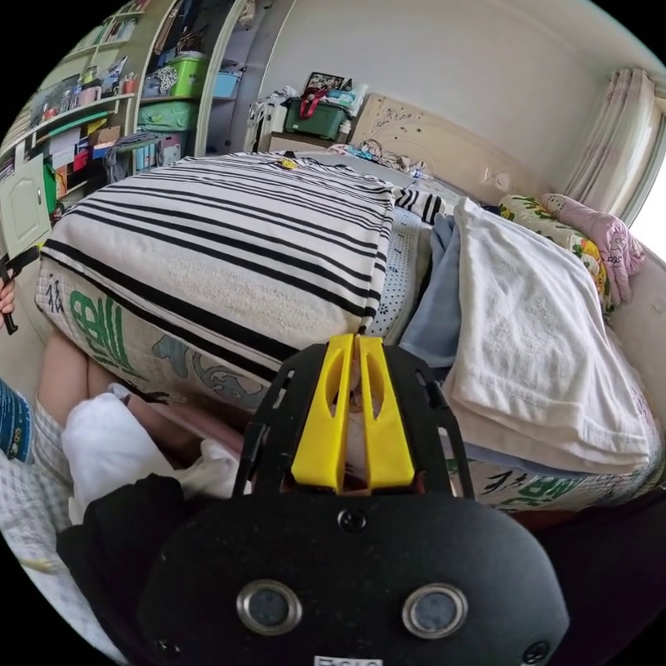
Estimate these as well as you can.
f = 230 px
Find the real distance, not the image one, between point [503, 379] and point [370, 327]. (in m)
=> Roughly 0.11 metres.
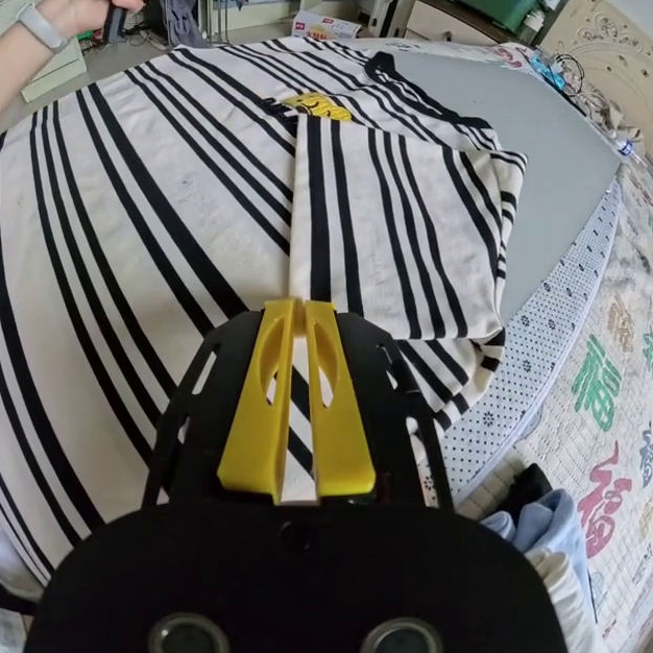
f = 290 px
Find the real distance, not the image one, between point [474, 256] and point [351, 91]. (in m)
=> Roughly 0.25 metres.
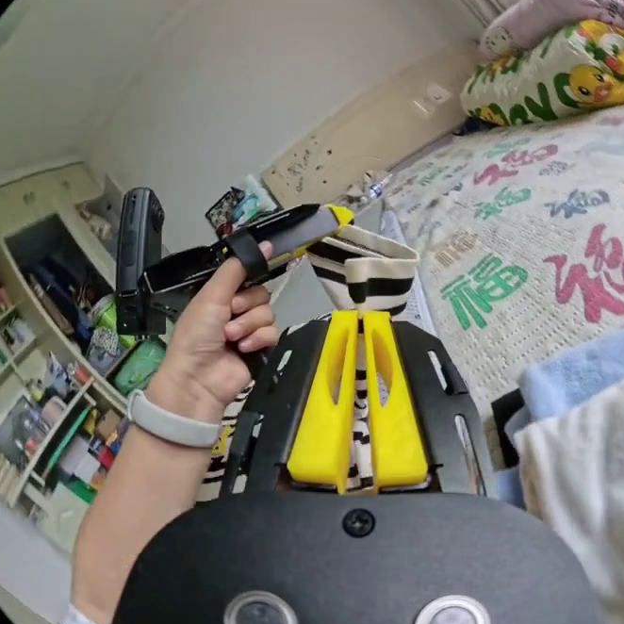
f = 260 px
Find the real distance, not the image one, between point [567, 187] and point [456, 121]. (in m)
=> Roughly 1.73 metres.
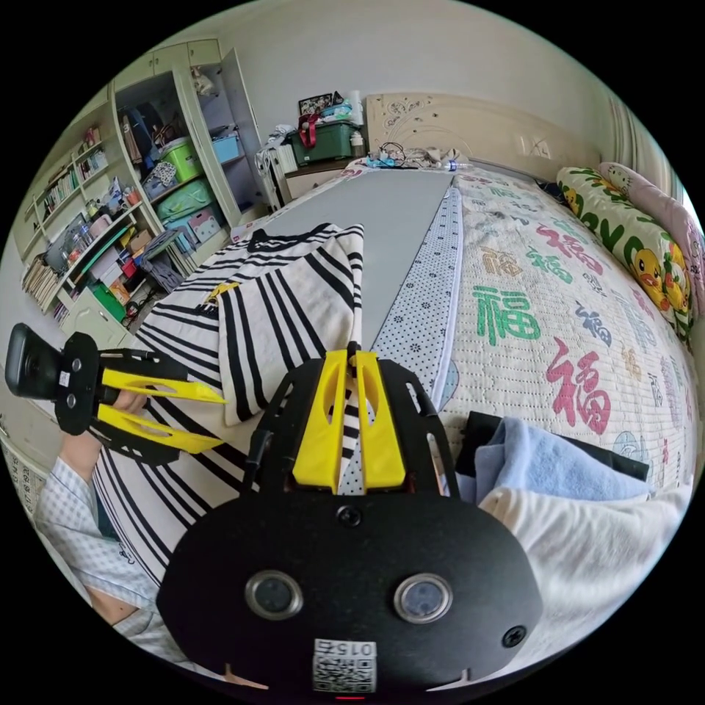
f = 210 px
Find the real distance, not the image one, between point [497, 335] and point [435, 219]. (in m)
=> Roughly 0.32 metres.
